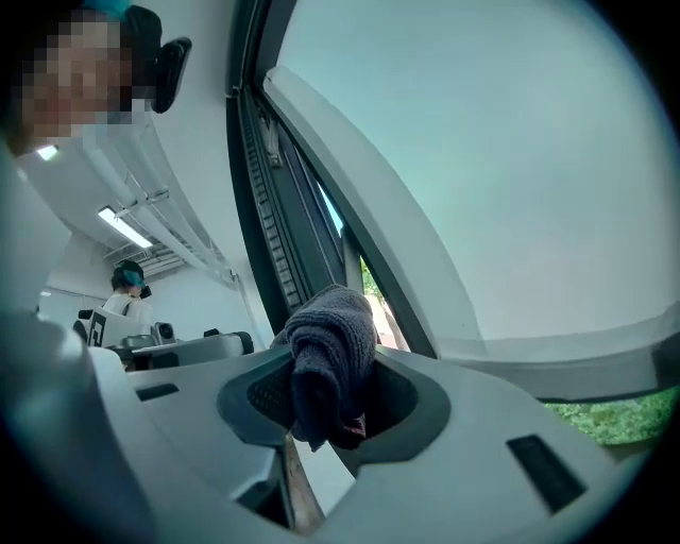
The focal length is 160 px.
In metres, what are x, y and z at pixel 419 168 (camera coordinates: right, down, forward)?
(0.104, -0.124, 0.170)

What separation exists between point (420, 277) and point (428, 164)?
0.157m

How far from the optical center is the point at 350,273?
0.241m

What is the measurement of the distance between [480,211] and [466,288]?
0.100 metres

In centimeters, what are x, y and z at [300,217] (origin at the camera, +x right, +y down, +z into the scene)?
(-5.5, -7.4, 23.4)

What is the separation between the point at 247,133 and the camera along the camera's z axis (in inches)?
8.93

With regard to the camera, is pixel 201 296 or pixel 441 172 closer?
pixel 441 172

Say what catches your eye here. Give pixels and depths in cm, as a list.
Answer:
- cloth (330, 356): 7.8 cm

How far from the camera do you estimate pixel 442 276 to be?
20.1cm

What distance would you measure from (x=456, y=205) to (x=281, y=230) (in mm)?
221

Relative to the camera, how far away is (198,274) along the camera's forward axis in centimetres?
282.7

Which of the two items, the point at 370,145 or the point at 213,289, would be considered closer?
the point at 370,145

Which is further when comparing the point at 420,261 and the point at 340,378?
the point at 420,261

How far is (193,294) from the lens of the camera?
2.759m

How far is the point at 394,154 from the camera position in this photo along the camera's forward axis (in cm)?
18.6

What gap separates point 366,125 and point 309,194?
0.150 metres

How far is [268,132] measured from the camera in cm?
25.2

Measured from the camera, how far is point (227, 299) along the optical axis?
9.502 ft
